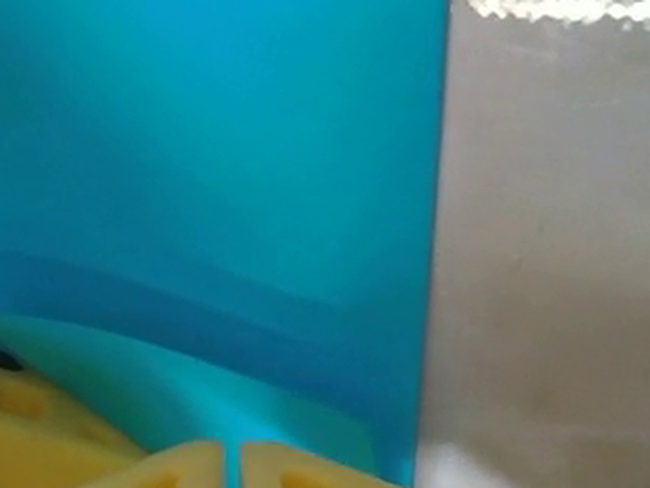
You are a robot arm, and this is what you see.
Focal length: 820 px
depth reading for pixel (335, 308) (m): 0.104
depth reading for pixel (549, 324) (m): 0.091
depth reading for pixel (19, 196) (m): 0.131
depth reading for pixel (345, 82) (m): 0.094
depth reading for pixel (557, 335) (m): 0.091
